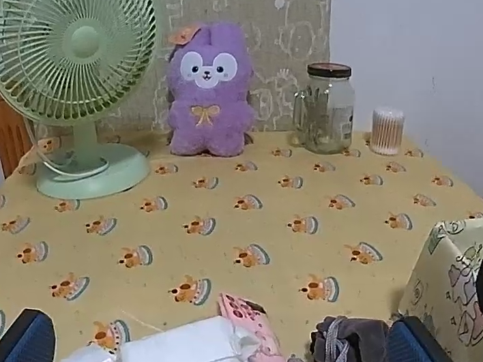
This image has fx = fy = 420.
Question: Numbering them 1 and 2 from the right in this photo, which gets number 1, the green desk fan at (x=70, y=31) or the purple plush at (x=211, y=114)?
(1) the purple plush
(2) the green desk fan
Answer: (1) the purple plush

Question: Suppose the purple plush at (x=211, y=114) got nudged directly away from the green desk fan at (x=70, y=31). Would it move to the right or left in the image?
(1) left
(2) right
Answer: (2) right

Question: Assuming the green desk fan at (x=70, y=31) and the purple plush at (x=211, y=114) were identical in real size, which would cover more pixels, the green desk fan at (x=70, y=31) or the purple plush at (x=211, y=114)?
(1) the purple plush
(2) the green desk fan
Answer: (2) the green desk fan

